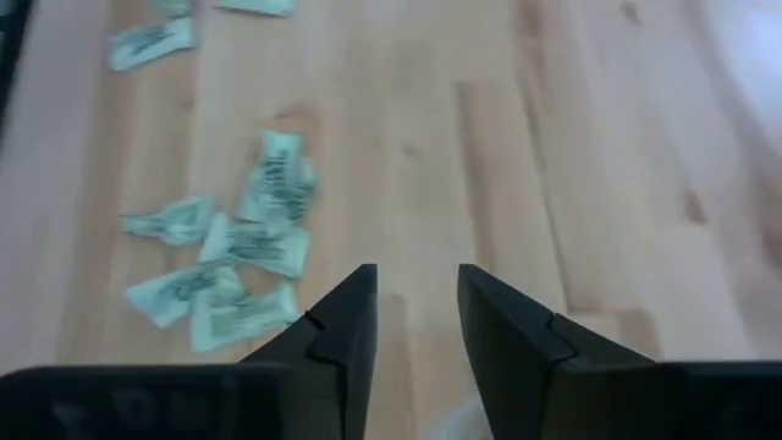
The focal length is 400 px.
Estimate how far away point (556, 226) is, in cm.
22.9
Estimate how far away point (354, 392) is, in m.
0.07
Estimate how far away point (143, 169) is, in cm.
25.9
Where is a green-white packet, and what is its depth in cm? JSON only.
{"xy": [235, 315], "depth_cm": 22.1}
